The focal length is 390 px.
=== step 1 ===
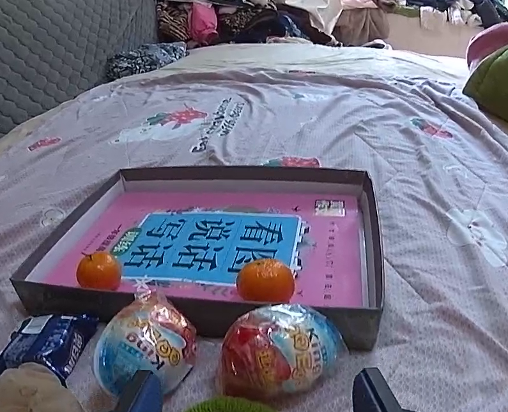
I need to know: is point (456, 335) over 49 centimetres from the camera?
No

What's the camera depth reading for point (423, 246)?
Approximately 34.2 centimetres

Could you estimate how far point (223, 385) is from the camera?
Approximately 20.2 centimetres

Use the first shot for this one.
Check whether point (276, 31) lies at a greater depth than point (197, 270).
Yes

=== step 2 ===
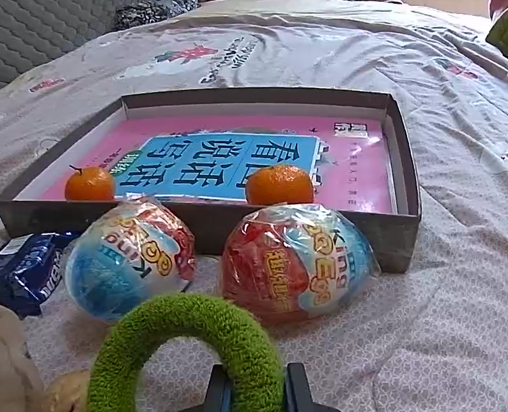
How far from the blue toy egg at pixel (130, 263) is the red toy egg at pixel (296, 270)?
Approximately 7.0 centimetres

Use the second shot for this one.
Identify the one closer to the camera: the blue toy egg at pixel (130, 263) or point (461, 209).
The blue toy egg at pixel (130, 263)

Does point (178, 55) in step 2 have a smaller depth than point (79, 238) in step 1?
No

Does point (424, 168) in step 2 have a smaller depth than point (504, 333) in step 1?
No

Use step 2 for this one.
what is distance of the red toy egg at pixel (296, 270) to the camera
Approximately 15.8 centimetres

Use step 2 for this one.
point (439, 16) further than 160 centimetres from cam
No

